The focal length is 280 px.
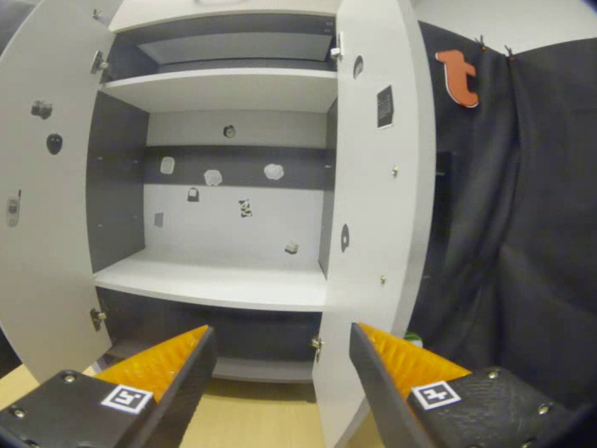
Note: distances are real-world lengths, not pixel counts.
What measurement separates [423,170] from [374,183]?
0.275 ft

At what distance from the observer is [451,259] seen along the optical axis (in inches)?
34.83

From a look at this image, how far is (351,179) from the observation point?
1.117ft

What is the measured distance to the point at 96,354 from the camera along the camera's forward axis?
0.38 m

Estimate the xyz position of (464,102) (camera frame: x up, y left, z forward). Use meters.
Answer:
(0.494, -0.620, 0.767)

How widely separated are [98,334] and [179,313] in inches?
10.85

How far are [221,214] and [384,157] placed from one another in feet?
1.85

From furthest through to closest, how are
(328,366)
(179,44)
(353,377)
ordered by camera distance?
(179,44) > (328,366) > (353,377)

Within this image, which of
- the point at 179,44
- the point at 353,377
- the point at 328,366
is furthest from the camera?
the point at 179,44

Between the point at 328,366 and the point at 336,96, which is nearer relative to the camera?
the point at 328,366

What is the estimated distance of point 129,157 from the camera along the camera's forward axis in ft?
1.81

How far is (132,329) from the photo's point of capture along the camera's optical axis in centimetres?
54.0

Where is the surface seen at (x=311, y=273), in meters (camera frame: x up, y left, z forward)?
(-0.137, -0.032, 0.656)

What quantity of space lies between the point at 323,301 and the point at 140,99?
0.63 m

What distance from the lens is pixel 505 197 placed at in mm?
835

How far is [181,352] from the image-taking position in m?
0.11

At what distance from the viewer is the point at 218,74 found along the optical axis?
39.8 cm

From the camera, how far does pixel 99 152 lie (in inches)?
16.43

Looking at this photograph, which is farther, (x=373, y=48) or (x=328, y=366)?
(x=328, y=366)

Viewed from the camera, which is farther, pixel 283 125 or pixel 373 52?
pixel 283 125

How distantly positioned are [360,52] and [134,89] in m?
0.44

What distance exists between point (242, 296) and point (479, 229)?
2.882ft

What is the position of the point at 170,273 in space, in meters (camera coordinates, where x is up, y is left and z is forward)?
(-0.126, 0.277, 0.535)
